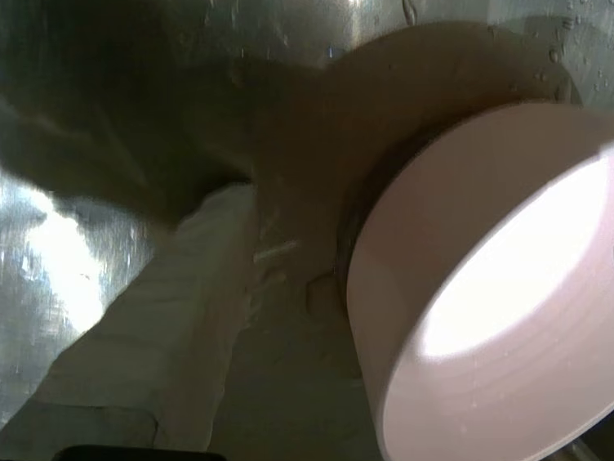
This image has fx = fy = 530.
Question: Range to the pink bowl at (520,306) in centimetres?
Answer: 18.5 centimeters.

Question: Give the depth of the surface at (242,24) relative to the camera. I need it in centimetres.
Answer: 13.0 centimeters.

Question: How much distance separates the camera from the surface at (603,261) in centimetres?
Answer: 17.5 centimeters.

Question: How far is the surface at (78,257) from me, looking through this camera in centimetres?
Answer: 14.3 centimeters.

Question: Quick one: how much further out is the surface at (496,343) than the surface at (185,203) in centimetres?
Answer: 4.1 centimeters.

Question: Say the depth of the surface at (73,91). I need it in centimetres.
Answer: 12.6 centimeters.

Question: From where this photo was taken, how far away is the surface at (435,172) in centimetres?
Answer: 14.1 centimeters.

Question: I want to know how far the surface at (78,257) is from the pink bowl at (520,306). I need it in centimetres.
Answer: 14.4 centimeters.

